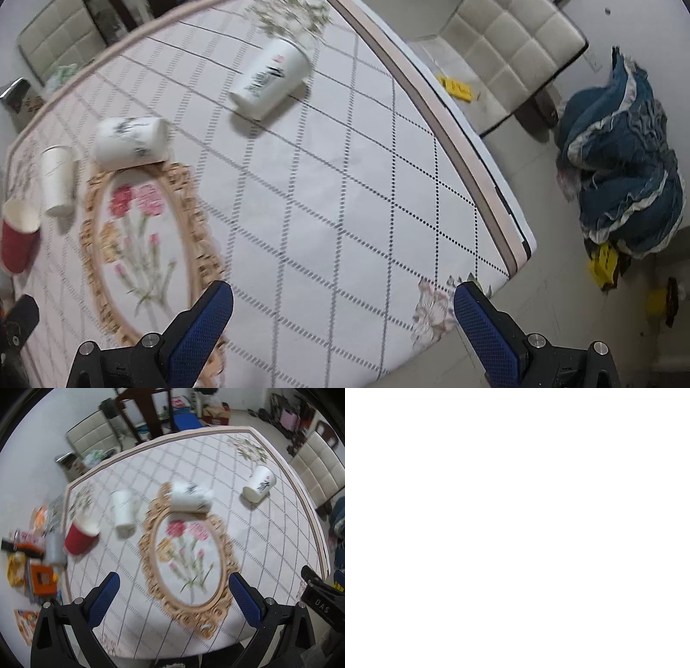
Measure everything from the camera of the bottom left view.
the spot at pixel (104, 575)/the printed cup at pixel (191, 498) farther from lens: The spot at pixel (104, 575).
the white cup at pixel (124, 513)/the spot at pixel (135, 523) farther from lens: The spot at pixel (135, 523).
the spot at pixel (159, 497)/the spot at pixel (129, 507) farther from lens: The spot at pixel (159, 497).
extra depth of the spot at pixel (229, 471) over the spot at pixel (71, 525): 4.8 cm.
depth of the red cup at pixel (80, 537): 29.1 cm.
the spot at pixel (143, 563) distance to camera: 31.2 cm.
